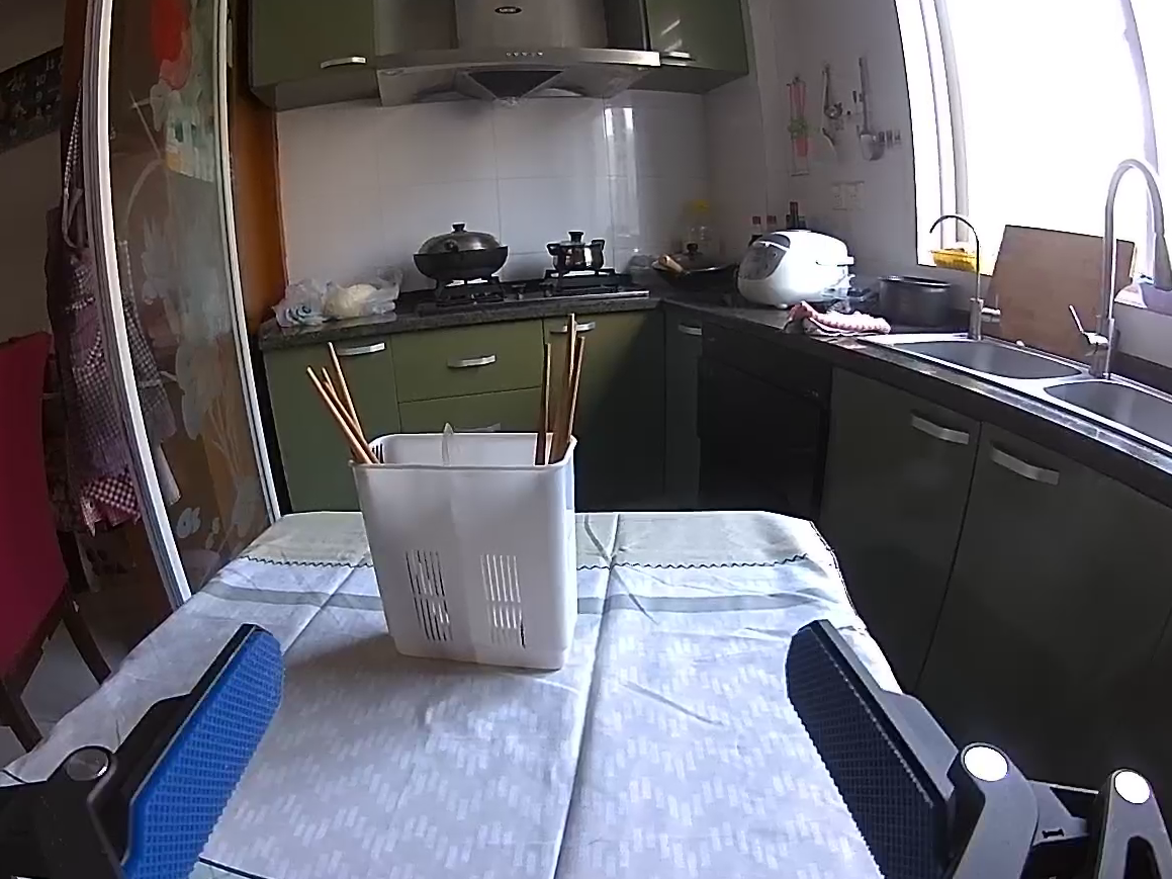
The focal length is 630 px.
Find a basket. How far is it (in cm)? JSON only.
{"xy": [472, 545], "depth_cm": 39.9}
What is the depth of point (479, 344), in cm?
188.9
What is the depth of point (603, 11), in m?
2.045
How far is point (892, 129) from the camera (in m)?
1.376
